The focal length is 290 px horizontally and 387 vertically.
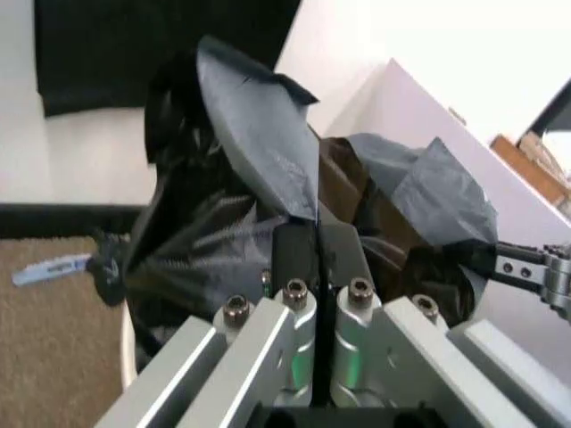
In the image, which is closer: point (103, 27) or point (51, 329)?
point (103, 27)

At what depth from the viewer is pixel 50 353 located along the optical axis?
1.266ft

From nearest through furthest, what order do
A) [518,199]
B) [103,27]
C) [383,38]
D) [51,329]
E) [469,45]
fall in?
[103,27] < [51,329] < [518,199] < [383,38] < [469,45]

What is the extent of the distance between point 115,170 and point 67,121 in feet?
0.302

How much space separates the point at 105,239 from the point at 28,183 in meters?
0.127

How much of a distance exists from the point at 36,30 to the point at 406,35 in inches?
26.29

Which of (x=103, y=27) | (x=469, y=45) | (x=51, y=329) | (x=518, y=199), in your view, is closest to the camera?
(x=103, y=27)

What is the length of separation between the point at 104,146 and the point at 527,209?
680 mm

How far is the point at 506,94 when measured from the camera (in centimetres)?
101.1

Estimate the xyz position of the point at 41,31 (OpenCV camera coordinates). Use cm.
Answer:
(-24.8, -14.2, 29.4)

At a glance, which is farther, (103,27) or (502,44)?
(502,44)

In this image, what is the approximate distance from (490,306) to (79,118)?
2.288 feet

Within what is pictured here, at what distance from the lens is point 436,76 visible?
81.7cm

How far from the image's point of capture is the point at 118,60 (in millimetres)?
356

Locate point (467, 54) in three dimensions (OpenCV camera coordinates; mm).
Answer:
(535, -351, 832)

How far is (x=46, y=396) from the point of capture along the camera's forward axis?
36.0 centimetres

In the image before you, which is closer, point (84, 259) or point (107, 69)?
point (107, 69)

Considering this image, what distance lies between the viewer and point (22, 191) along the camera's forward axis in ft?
1.364

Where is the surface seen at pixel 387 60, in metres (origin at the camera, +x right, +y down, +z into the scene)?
(0.243, -0.272, 0.671)

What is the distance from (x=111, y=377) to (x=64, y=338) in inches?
3.03

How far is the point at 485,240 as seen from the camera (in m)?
0.216

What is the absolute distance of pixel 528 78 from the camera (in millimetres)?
981

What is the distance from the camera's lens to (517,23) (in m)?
0.827
